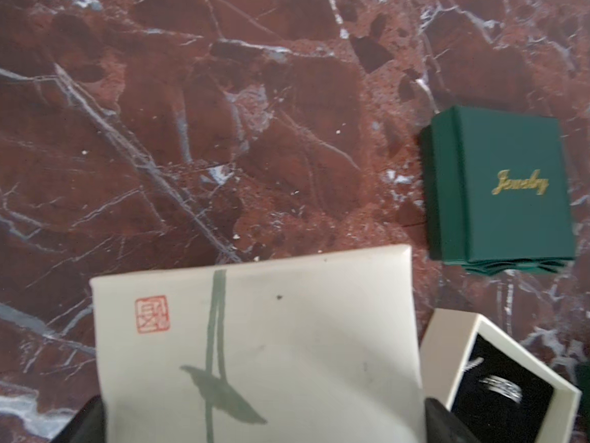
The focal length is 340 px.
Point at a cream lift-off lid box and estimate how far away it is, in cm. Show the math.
Pixel: (256, 363)
Endpoints: (106, 411), (421, 388)
Size in the image = sqrt((421 - 106)^2 + (411 - 388)^2) = 316 px
Physical size ≈ 8.1 cm
Depth = focal length * physical size / size in the image = 340 * 8.1 / 316 = 8.7 cm
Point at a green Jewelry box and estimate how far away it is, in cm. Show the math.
Pixel: (497, 202)
Endpoints: (492, 110), (503, 270)
Size in the image = sqrt((503 - 492)^2 + (270 - 110)^2) = 160 px
Physical size ≈ 8.8 cm
Depth = focal length * physical size / size in the image = 340 * 8.8 / 160 = 18.7 cm
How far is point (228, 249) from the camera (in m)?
0.182
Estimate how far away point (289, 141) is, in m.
0.200
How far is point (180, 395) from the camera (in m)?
0.088
